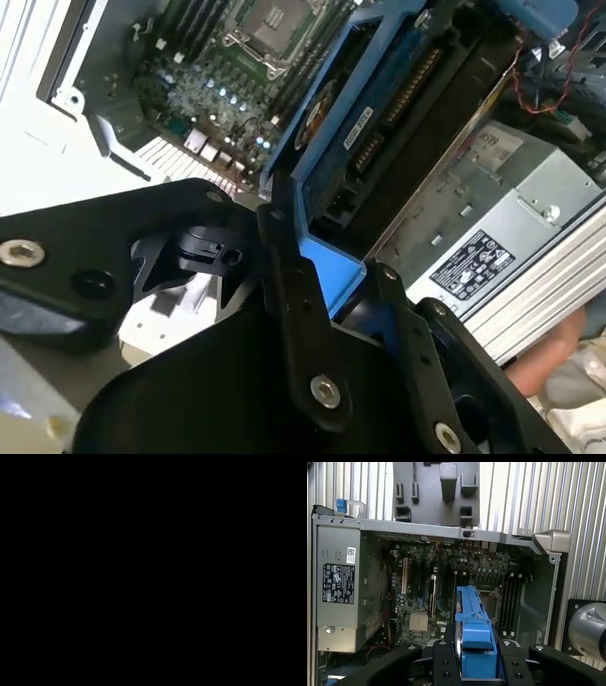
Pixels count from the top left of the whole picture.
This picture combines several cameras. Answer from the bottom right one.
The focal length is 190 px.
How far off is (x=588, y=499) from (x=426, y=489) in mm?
412

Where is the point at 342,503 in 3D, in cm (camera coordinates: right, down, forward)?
(-18.0, -11.5, 28.6)

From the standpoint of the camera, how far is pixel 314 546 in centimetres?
28.6

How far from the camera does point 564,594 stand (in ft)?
1.623

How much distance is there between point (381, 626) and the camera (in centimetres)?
43.0

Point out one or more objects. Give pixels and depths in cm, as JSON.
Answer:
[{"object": "blue bracket", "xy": [473, 630], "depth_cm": 11.4}]

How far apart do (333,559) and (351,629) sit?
0.119 meters

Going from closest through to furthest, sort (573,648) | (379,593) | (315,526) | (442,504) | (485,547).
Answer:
(315,526) < (379,593) < (485,547) < (442,504) < (573,648)

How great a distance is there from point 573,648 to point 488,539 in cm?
43.3

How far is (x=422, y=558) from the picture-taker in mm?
440

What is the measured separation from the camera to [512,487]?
0.454 meters

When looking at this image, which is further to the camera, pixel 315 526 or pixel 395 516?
pixel 395 516

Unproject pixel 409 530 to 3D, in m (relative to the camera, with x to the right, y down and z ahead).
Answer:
(-0.074, -0.072, 0.287)

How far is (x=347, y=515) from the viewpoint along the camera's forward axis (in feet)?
0.990

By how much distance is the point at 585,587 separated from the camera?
19.47 inches

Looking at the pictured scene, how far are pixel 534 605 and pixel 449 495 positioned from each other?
0.305 m

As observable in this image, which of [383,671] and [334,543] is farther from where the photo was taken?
[334,543]

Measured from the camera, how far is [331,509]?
30.8 cm
